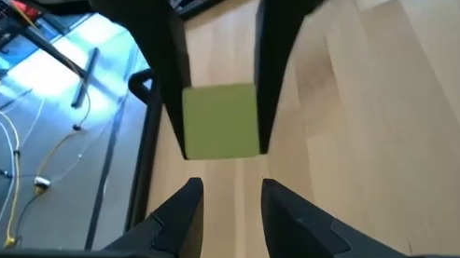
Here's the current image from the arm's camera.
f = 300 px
what is distance of the light green block to the camera
In centimeters, please. No need to be exact. Leave out the unit. Answer: 13
